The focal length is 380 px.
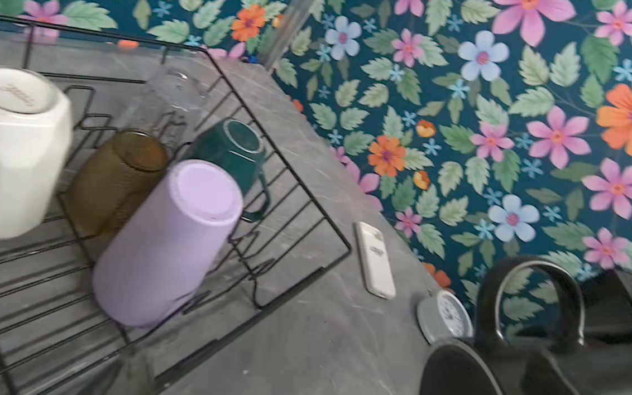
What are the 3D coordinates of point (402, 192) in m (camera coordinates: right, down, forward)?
(0.194, -0.013, 0.825)

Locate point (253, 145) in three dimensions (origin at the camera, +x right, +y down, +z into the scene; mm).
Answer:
(-66, -54, 400)

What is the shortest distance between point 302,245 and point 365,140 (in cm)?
35.5

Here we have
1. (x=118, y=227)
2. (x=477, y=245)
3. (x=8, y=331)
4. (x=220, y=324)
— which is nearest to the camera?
(x=8, y=331)

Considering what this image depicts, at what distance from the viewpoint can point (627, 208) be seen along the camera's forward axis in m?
0.609

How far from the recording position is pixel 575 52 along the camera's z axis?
23.38 inches

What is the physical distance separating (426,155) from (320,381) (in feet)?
1.593

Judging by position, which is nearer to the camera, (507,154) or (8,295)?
(8,295)

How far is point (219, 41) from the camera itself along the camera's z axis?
0.772m

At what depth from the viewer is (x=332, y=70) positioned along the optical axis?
2.783ft

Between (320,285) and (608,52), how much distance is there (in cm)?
58.8

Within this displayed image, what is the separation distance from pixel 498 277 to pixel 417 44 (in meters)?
0.640

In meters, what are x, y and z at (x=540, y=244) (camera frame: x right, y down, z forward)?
(0.428, 0.081, 0.696)

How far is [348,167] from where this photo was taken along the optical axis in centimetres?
88.1

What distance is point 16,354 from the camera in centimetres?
30.7

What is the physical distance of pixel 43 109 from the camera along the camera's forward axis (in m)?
0.275

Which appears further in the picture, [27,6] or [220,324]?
[27,6]

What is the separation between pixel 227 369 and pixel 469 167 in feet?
1.853

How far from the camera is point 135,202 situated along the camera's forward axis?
354mm

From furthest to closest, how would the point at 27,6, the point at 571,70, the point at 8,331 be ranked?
the point at 571,70 > the point at 27,6 > the point at 8,331

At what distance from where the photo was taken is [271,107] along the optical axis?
76.7 centimetres

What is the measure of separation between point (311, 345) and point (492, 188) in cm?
46.8

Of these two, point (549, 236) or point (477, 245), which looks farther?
point (477, 245)
